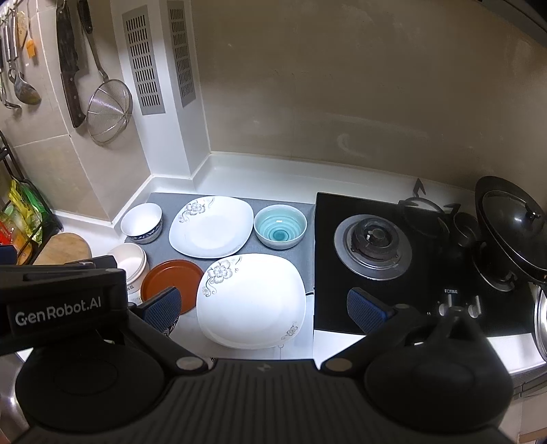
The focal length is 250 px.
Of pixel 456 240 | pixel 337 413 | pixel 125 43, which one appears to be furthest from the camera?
pixel 456 240

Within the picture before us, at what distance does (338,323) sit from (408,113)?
57.5 cm

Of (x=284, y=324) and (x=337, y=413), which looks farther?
(x=284, y=324)

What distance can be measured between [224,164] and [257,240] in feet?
1.117

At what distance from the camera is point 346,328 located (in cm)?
45.6

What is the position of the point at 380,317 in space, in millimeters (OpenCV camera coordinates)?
(46, 35, 91)

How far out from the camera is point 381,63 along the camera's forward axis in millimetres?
494

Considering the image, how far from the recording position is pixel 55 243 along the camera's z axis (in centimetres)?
61.2

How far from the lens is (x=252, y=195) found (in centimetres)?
73.7

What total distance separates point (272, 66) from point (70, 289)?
68.6 centimetres

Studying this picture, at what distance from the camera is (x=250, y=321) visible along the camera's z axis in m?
0.475

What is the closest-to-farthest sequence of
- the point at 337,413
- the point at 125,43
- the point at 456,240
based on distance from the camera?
the point at 337,413
the point at 125,43
the point at 456,240

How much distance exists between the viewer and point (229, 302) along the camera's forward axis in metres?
0.503

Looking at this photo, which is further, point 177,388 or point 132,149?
point 132,149

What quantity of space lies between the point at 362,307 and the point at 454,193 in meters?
0.830

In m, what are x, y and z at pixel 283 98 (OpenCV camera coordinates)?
(0.050, -0.361, 0.639)

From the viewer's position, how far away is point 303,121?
2.223 ft

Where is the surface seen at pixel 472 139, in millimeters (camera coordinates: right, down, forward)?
(632, -274, 547)

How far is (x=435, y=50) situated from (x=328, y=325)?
2.343 feet

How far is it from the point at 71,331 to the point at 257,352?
41.5 cm

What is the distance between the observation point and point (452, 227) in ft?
1.895

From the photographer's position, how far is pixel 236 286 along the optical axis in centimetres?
52.7

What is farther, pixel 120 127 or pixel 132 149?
pixel 132 149
